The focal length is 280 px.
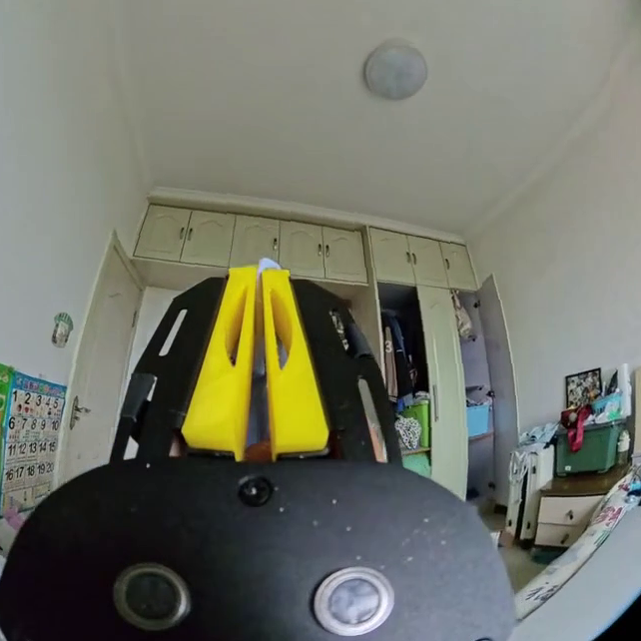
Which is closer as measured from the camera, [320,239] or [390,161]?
[390,161]

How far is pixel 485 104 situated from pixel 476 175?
0.844 meters

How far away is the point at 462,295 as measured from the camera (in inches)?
137.03

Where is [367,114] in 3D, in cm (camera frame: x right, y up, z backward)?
(44.8, 155.0, -183.0)

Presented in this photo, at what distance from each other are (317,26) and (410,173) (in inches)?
65.42

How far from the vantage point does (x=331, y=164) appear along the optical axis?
2302mm

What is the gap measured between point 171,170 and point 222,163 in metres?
0.519

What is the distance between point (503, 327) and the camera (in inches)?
120.66

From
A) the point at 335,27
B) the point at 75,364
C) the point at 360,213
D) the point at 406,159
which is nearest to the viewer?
the point at 335,27

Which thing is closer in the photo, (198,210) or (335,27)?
(335,27)

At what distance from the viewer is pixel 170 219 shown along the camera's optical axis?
2.533m

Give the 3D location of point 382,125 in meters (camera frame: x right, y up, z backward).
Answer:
(0.584, 1.529, -1.947)

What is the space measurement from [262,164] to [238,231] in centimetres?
80.3

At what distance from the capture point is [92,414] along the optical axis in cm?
192.4

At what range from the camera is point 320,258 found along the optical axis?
3.003m

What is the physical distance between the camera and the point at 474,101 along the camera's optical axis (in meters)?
1.734

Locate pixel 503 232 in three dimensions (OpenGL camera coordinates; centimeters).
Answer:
(225.6, 94.1, -299.8)

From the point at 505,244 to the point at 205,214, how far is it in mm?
3493

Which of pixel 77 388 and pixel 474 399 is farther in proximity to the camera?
pixel 474 399

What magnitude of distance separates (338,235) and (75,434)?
3.284 m

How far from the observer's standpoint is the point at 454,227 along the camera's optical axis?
335.2cm

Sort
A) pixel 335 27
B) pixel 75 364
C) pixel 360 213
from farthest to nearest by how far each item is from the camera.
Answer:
pixel 360 213 → pixel 75 364 → pixel 335 27

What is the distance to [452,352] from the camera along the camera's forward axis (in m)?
3.110
